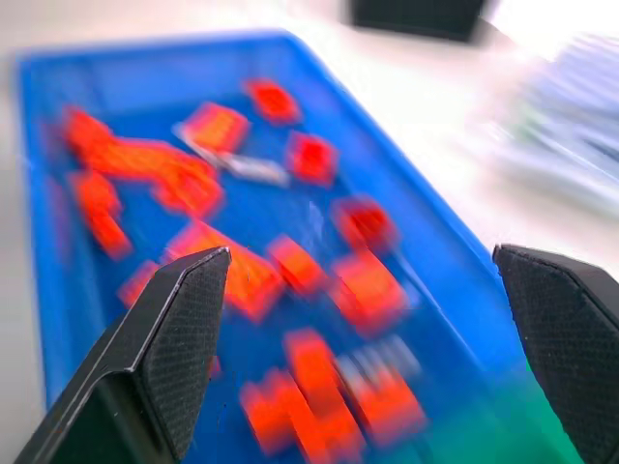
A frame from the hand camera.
<question>Is pixel 64,135 more than 63 centimeters from where the picture was taken? True or false?</question>
<answer>False.</answer>
<question>Is pixel 403,381 more than 30 centimeters from where the picture was taken? True or false?</question>
<answer>False.</answer>
<question>Is pixel 107,124 more than 51 centimeters from where the picture was taken? True or false?</question>
<answer>False.</answer>
<question>Is pixel 87,169 more than 10 centimeters from where the picture was taken? True or false?</question>
<answer>True.</answer>
<question>Is pixel 140,297 more than 3 centimeters from where the picture was taken? True or false?</question>
<answer>True.</answer>
<question>Is pixel 552,373 more than 18 centimeters from where the picture was taken? True or false?</question>
<answer>False.</answer>
